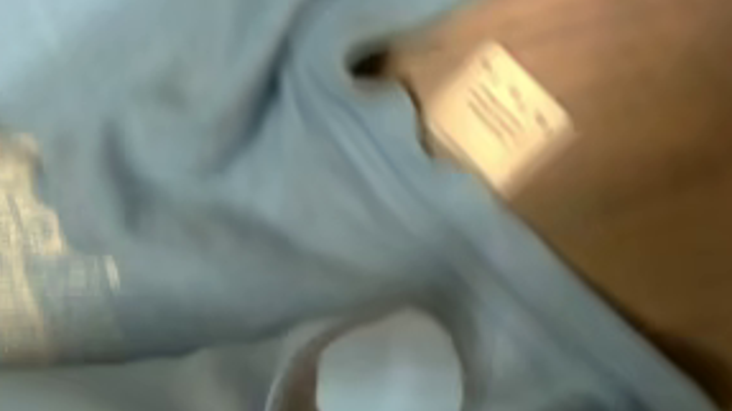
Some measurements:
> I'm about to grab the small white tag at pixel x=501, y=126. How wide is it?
29 mm.
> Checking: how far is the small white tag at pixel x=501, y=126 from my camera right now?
195 mm.
